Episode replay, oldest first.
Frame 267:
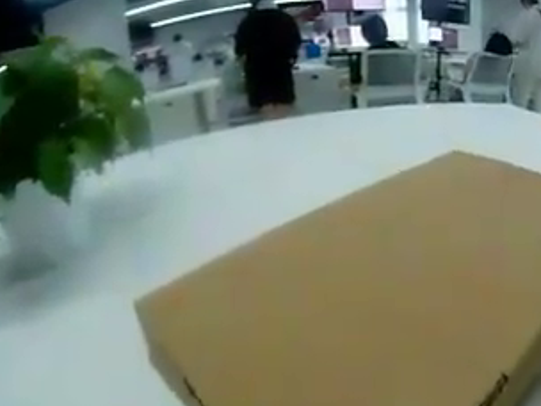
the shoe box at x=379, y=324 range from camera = 12.8 cm
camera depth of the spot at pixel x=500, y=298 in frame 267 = 12.9 cm
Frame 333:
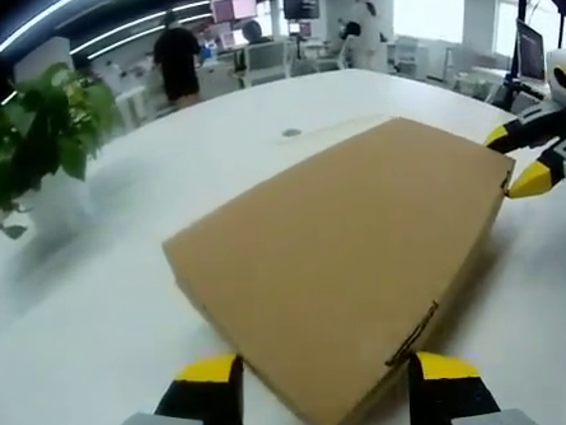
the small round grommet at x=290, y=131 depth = 53.1 cm
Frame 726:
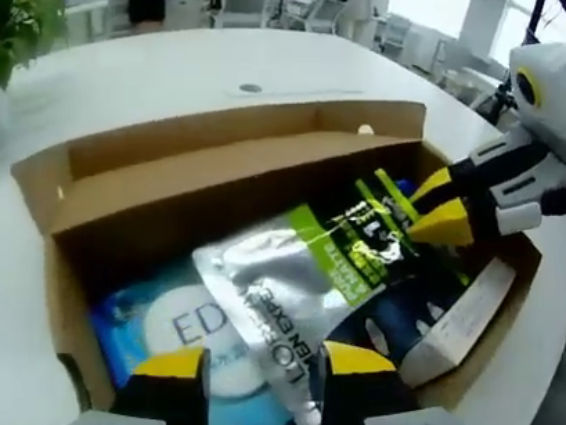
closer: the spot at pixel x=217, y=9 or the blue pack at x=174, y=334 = the blue pack at x=174, y=334
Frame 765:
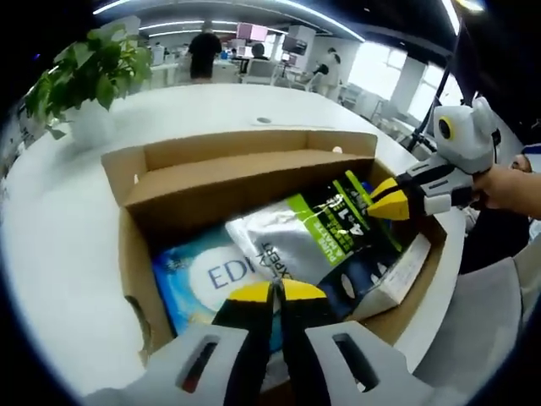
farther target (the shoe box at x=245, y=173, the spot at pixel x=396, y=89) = the spot at pixel x=396, y=89
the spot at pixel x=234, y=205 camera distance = 14.5 cm
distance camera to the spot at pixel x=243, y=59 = 214.2 cm
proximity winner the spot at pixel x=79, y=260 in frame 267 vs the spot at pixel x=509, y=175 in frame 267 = the spot at pixel x=509, y=175 in frame 267
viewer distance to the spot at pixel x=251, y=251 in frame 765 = 13.8 cm
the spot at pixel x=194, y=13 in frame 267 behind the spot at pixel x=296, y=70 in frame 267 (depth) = 275.9 cm
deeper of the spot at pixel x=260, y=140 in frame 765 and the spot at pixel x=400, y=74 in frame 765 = the spot at pixel x=400, y=74 in frame 765
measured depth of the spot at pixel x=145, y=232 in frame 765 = 10.7 cm
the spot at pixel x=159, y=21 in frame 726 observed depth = 207.8 cm
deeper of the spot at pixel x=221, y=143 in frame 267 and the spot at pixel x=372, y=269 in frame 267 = the spot at pixel x=221, y=143 in frame 267
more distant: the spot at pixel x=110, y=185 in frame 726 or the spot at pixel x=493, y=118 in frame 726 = the spot at pixel x=493, y=118 in frame 726
